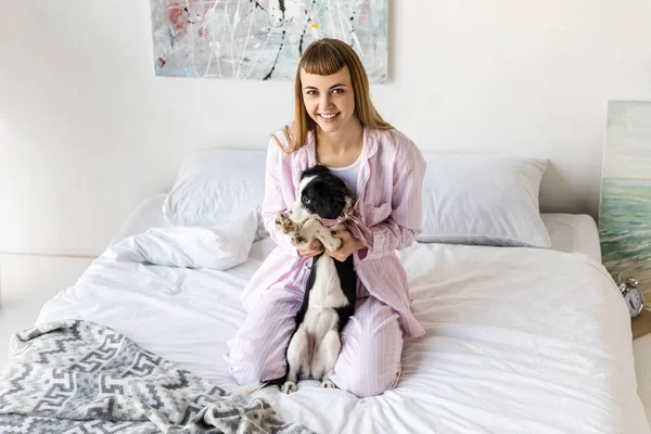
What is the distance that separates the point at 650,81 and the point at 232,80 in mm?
1423

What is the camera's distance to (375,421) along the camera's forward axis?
5.24 feet

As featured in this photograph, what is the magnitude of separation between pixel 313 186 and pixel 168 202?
1.13 meters

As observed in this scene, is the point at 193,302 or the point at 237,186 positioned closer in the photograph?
the point at 193,302

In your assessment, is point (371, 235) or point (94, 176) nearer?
point (371, 235)

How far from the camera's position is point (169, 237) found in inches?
96.7

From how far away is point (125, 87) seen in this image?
2936 mm

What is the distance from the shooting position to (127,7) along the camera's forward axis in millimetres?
2842

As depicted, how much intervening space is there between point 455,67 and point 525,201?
0.54 m

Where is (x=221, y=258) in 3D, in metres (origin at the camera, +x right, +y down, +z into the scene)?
(-0.31, 0.13, 2.36)

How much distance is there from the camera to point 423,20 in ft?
8.68

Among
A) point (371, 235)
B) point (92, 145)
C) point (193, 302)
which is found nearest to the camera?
point (371, 235)

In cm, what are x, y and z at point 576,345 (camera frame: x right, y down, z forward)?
(59, 30, 186)

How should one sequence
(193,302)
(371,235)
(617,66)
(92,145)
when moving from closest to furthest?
(371,235), (193,302), (617,66), (92,145)

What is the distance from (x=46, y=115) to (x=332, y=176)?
170 centimetres

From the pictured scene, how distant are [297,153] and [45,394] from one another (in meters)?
0.78

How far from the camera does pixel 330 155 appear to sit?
6.16ft

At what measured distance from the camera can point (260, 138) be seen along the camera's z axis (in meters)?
2.90

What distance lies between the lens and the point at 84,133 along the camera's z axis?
302 centimetres

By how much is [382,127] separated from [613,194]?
113 centimetres

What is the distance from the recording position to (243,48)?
2.78 meters

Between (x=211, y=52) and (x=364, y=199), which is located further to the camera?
(x=211, y=52)

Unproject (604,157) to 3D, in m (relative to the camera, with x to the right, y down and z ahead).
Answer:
(0.93, -0.20, 2.61)
